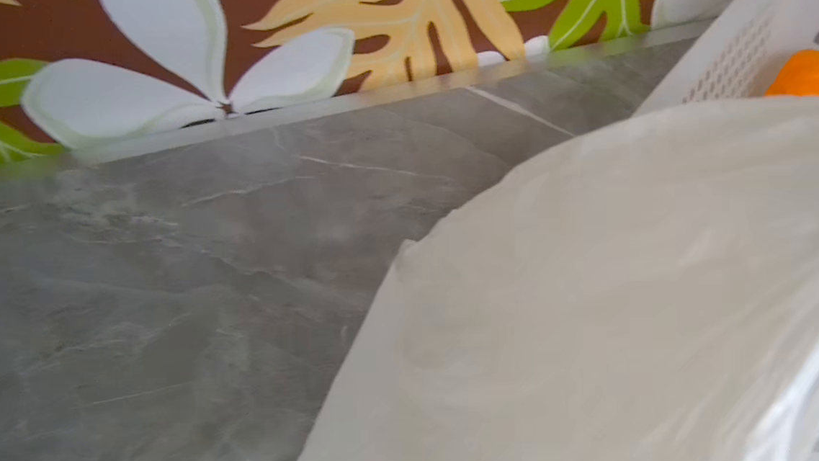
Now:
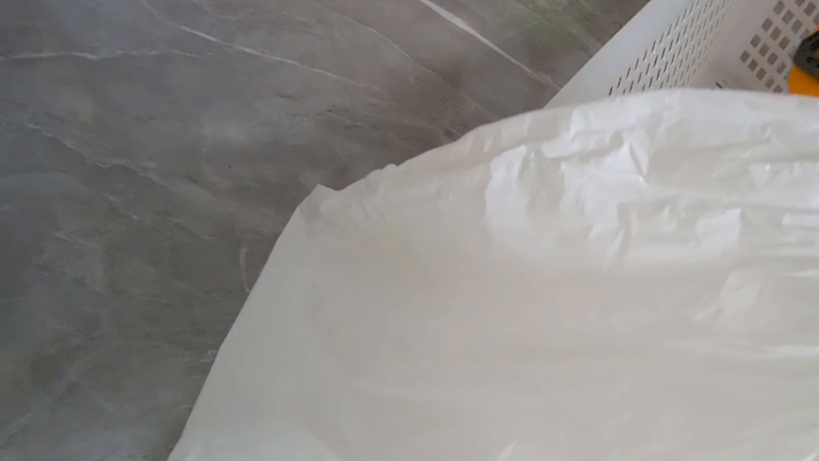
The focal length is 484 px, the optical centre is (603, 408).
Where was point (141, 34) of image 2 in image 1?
[274, 168]
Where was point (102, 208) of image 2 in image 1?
[247, 306]
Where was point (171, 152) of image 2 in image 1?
[294, 256]
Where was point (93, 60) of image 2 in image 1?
[243, 194]
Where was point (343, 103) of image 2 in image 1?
[420, 195]
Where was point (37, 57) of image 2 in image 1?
[207, 200]
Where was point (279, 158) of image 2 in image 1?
[371, 248]
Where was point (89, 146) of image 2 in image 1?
[239, 260]
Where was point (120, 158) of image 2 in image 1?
[259, 266]
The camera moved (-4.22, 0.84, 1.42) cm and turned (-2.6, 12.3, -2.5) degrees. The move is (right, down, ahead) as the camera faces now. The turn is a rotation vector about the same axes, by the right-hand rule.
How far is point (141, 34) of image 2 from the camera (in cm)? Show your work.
Same point in image 1: (274, 168)
Lens distortion: small, but non-square pixels can throw off triangulation
Depth by eye: about 29.1 cm
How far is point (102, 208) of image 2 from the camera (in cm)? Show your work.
Same point in image 1: (247, 306)
Lens distortion: small, but non-square pixels can throw off triangulation
Depth by eye: about 26.5 cm
